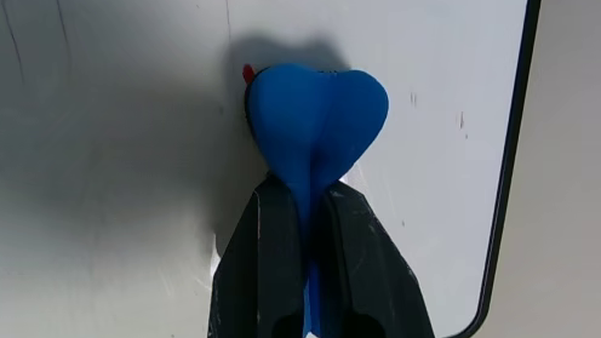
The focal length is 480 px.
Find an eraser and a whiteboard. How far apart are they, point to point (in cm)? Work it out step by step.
Eraser: at (316, 119), depth ≈ 11.9 cm
Whiteboard: at (66, 233), depth ≈ 12.3 cm
Offset across the image ≈ 7.1 cm
Depth offset = 12.3 - 11.9 = 0.4 cm
Distance = sqrt(offset across the image^2 + depth offset^2) = sqrt(7.1^2 + 0.4^2) = 7.1 cm
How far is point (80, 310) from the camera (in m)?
0.131
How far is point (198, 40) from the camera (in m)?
0.120
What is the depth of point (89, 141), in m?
0.119
